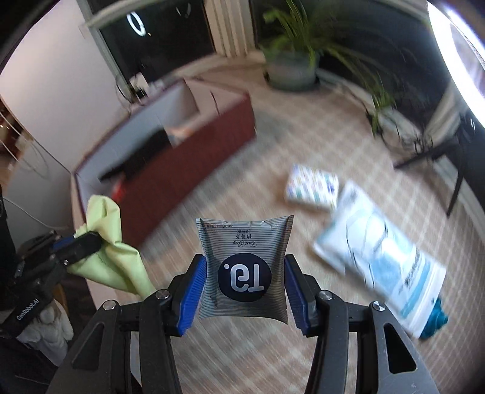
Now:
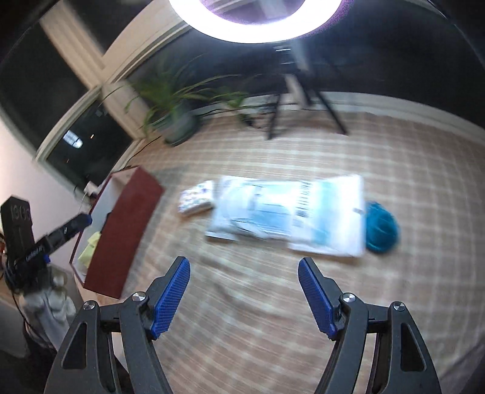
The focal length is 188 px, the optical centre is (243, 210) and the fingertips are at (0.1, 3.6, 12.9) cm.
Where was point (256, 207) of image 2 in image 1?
[379, 251]
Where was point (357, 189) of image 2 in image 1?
[440, 282]
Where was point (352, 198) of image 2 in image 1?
[435, 288]
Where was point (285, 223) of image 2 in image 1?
[393, 284]
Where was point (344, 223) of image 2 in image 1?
[422, 307]
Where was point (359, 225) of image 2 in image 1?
[428, 314]
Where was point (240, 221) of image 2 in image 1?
[359, 256]
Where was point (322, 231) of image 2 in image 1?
[409, 307]
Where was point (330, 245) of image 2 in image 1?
[407, 320]
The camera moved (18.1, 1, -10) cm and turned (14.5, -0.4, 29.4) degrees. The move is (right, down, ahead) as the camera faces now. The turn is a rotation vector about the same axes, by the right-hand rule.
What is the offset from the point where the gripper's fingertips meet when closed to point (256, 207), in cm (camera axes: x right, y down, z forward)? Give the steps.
Same point in image 1: (379, 251)
Lens distortion: too large to triangulate
Estimated depth ≈ 29.2 cm
Right of the camera ≈ 2.1 cm
Down from the camera ≈ -0.6 cm
From the fingertips = (right, down, depth) - fingertips = (2.1, -0.6, 29.2) - (0.1, 3.6, 12.9) = (2.0, -4.2, 16.3) cm
Between the fingers? no
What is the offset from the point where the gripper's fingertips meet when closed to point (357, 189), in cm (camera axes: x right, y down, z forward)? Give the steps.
Same point in image 1: (440, 282)
Lens distortion: too large to triangulate
Estimated depth ≈ 24.0 cm
Right of the camera ≈ 16.9 cm
Down from the camera ≈ -3.1 cm
From the fingertips = (right, down, depth) - fingertips = (16.9, -3.1, 24.0) - (0.1, 3.6, 12.9) = (16.8, -6.7, 11.1) cm
Between the fingers? no
